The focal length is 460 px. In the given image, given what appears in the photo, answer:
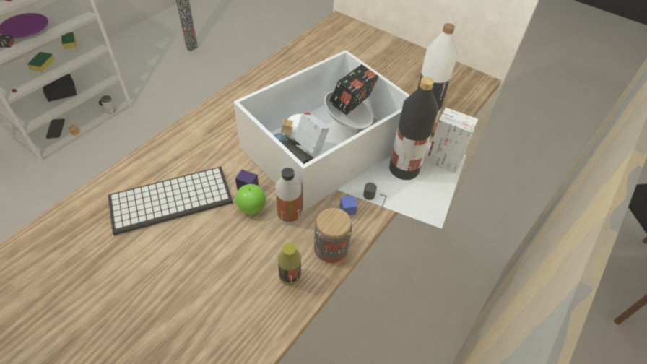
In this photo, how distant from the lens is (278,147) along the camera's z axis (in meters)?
1.134

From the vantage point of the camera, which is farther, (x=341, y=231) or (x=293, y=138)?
(x=293, y=138)

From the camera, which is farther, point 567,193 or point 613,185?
point 567,193

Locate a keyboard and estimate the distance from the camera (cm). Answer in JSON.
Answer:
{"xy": [168, 200], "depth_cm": 119.5}

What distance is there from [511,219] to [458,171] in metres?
1.229

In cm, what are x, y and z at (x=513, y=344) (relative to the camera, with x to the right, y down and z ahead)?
(30.7, 26.2, 74.3)

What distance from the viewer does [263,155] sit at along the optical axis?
123.9cm

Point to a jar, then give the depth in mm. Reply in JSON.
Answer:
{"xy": [332, 235], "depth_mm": 1026}

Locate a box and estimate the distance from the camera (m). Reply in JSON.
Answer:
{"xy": [450, 139], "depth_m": 1.242}

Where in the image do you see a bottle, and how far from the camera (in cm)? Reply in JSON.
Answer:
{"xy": [289, 264], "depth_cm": 100.5}

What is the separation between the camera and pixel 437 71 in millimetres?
1310

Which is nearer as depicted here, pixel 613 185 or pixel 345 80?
pixel 613 185

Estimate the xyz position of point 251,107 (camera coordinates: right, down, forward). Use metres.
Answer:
(-0.198, -0.204, 1.268)

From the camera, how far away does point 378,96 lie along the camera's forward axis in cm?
136.6

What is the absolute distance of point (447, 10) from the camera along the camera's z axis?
1576mm

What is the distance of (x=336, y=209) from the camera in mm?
1072

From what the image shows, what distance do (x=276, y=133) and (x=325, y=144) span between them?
14.9 cm

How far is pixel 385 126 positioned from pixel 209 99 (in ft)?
1.994

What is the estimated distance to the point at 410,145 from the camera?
1.190m

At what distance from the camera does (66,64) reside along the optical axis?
7.862ft

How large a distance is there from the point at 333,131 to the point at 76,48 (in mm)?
1835
